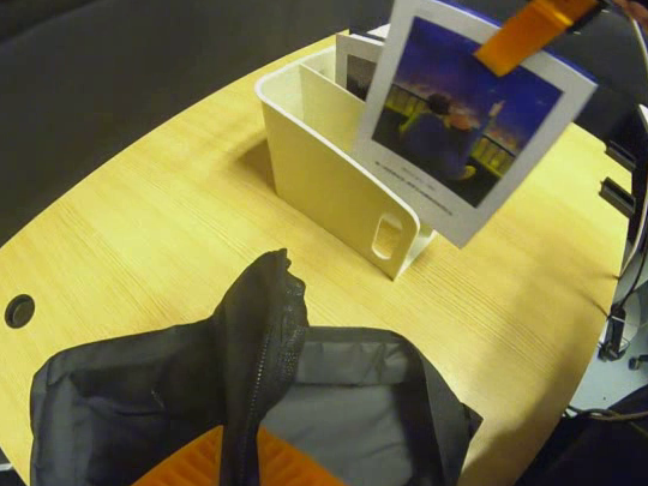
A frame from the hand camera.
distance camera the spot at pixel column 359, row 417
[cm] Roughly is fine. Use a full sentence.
The spot at pixel column 359, row 417 appears at a camera distance of 35 cm.
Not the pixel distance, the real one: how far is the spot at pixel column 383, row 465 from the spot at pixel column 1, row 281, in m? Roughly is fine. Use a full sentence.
Going straight from the spot at pixel column 383, row 465 to the spot at pixel column 1, row 281 covers 0.58 m.
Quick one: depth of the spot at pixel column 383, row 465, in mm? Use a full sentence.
The distance between the lens and the spot at pixel column 383, row 465 is 322 mm.
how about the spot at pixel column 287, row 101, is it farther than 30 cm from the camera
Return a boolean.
true
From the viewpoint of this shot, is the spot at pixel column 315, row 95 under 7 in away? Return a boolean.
false
